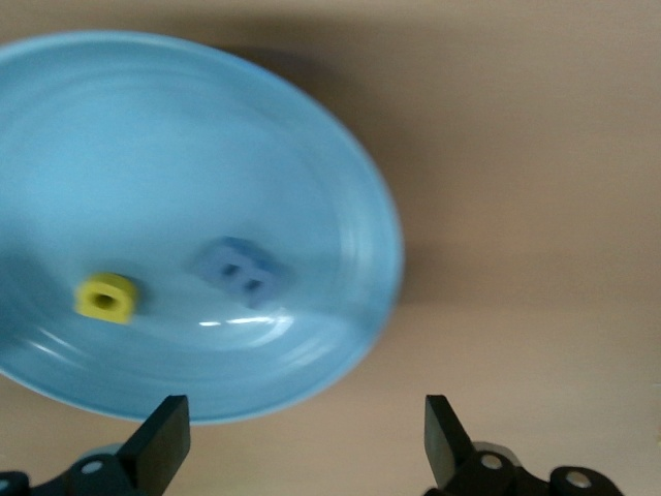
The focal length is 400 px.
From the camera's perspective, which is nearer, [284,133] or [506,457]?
[506,457]

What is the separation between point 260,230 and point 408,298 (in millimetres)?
96

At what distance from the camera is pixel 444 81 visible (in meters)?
0.17

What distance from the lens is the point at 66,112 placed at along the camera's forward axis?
0.478 ft

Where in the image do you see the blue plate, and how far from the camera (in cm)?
(310,155), 16.3 cm

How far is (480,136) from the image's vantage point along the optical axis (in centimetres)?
18.2

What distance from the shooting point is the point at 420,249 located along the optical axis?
21.2 centimetres

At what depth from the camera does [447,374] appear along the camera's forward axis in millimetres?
271

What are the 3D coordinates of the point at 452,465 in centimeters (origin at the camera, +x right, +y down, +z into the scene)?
(3.4, 6.1, 11.4)

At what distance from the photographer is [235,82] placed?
0.461 feet

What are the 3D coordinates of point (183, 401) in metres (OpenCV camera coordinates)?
(-0.055, 0.054, 0.144)

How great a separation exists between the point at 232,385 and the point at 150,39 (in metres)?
0.17

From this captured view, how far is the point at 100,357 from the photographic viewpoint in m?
0.21

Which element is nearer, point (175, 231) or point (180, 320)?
point (175, 231)

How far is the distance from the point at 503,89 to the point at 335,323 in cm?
13.6

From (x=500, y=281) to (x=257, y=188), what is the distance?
0.15 m

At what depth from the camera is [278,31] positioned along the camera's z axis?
0.15 m

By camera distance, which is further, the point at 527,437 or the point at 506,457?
the point at 527,437
